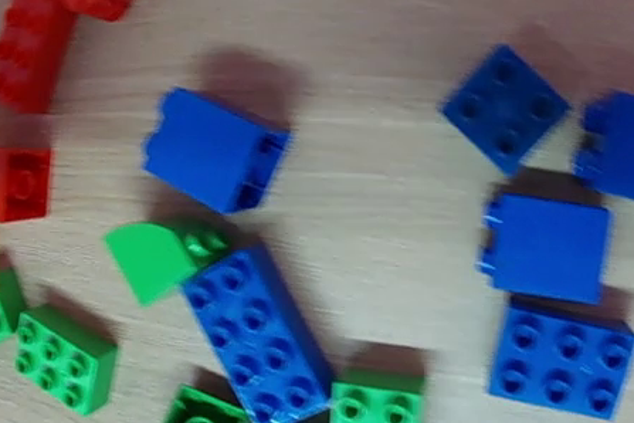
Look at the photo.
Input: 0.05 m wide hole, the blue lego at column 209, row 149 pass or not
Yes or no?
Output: yes
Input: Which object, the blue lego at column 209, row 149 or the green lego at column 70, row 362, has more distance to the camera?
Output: the green lego
